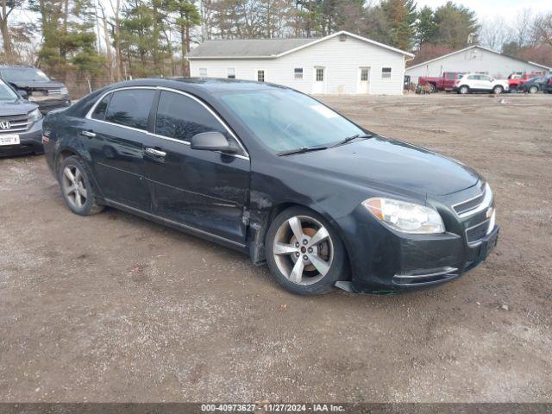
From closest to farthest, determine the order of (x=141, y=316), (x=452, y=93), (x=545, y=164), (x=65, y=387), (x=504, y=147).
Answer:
(x=65, y=387) < (x=141, y=316) < (x=545, y=164) < (x=504, y=147) < (x=452, y=93)

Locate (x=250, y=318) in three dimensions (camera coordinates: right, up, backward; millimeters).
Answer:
(-180, -789, -3145)

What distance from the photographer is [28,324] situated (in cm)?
304

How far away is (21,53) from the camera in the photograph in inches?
1293

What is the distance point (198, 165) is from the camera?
3.79 m

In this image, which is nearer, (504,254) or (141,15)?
(504,254)

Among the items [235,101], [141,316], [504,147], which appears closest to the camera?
[141,316]

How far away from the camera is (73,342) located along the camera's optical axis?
2859 mm

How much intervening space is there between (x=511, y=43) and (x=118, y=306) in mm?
82156

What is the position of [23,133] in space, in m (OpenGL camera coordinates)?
(-4.59, 1.34, -8.09)

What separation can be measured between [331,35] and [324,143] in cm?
3334

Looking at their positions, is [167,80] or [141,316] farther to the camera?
[167,80]

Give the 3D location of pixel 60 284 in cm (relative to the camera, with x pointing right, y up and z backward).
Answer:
(-176, -63, -363)

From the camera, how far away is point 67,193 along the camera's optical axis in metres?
5.36

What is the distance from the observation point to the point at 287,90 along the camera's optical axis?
4.68m

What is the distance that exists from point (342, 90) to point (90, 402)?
35.3 meters

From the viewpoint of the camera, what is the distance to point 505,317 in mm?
3168

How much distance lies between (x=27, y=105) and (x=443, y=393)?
8812 mm

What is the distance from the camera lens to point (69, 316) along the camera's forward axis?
3160mm

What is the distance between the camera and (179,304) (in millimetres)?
3328

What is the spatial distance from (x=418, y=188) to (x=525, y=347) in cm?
121

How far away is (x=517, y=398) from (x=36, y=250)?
13.6 ft

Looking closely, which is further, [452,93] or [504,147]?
[452,93]
